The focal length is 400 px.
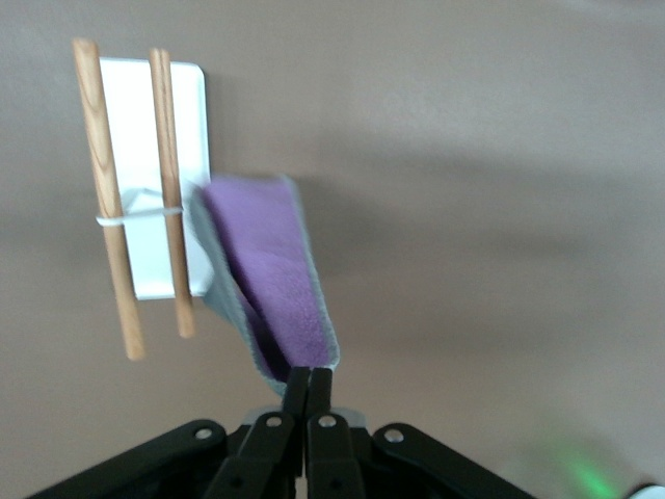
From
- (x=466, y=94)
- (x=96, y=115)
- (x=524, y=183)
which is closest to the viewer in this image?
(x=96, y=115)

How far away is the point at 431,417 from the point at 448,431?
51mm

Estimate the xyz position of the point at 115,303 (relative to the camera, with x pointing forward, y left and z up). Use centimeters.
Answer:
(44.8, 24.6, -5.5)

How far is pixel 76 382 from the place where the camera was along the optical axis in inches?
18.34

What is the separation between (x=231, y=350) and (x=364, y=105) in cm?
33.5

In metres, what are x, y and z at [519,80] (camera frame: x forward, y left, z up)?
(0.486, -0.223, 0.211)

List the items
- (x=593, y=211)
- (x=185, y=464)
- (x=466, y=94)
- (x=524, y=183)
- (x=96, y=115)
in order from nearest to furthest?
(x=185, y=464), (x=96, y=115), (x=466, y=94), (x=524, y=183), (x=593, y=211)

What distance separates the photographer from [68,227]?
16.13 inches

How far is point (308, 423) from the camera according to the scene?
0.12 metres

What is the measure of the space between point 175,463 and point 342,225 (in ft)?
1.32

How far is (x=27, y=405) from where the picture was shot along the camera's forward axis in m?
0.46

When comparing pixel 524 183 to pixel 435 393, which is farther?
pixel 435 393

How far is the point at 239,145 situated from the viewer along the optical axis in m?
0.43

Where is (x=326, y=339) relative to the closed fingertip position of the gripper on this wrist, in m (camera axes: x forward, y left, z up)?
(0.034, -0.006, 0.020)

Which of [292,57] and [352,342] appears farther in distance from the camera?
[352,342]

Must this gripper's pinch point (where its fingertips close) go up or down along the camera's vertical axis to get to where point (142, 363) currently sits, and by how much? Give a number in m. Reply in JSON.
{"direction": "down", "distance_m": 0.069}

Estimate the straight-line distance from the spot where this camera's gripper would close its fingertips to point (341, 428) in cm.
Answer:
5.2

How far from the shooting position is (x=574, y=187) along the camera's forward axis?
1.823 feet

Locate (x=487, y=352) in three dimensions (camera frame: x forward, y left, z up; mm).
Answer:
(617, -234, -152)

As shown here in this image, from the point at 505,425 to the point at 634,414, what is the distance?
29.9 cm

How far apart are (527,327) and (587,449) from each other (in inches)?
14.02

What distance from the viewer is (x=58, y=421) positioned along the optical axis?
18.73 inches

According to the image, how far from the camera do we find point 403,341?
0.57 metres

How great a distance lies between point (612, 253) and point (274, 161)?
20.91 inches

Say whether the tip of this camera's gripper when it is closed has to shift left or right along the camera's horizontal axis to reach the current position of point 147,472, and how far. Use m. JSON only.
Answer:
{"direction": "left", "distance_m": 0.034}

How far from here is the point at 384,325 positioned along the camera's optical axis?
0.55 meters

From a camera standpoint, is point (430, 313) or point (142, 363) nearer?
point (142, 363)
